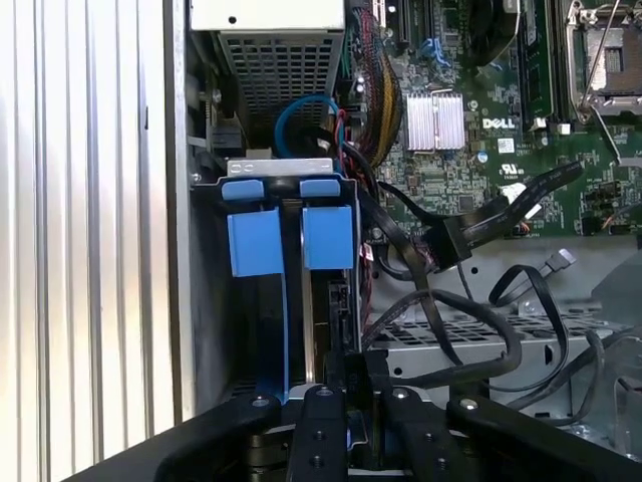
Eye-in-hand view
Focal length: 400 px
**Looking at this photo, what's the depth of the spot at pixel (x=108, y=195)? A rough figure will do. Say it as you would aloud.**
Thirty-one centimetres.

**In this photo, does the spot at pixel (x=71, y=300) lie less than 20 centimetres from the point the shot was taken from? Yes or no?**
No.

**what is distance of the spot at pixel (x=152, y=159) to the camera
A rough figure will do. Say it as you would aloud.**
Thirty-two centimetres.

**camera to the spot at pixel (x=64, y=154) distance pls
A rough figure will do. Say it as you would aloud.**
Thirty-one centimetres.

